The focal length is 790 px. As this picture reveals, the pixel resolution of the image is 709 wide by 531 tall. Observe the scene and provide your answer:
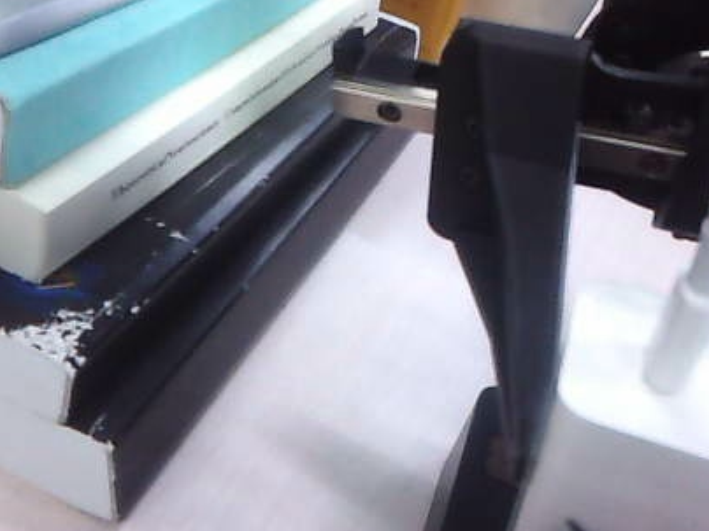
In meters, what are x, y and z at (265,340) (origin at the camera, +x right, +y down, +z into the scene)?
(-0.030, 0.025, 0.268)

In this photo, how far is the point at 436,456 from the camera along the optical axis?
0.813ft

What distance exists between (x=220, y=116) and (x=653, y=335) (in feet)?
0.572

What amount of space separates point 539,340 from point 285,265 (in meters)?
0.150

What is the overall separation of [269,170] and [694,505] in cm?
18.3

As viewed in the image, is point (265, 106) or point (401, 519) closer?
point (401, 519)

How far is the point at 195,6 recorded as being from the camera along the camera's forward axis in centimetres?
23.9

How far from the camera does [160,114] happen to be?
229 millimetres

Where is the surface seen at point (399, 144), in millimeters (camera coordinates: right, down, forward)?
(22, -59, 386)

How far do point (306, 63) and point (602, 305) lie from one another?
21.5cm

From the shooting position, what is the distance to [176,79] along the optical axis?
0.785ft

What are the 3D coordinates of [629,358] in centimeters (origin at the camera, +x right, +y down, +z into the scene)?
(4.0, 1.4, 12.0)

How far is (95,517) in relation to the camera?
0.673ft

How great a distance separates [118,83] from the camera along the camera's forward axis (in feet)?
0.687

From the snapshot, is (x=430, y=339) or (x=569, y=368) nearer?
(x=569, y=368)

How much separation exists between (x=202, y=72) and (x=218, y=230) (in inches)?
2.27

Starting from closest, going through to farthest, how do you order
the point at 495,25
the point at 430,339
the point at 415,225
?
1. the point at 495,25
2. the point at 430,339
3. the point at 415,225

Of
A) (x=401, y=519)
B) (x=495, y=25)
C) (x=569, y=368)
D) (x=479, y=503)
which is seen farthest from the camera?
(x=401, y=519)

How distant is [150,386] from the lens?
204 mm

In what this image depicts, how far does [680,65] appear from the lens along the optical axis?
17.0 centimetres

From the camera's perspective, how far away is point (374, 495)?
0.231 m

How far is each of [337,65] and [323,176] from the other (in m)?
0.114

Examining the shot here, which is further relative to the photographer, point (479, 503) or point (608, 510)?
point (479, 503)
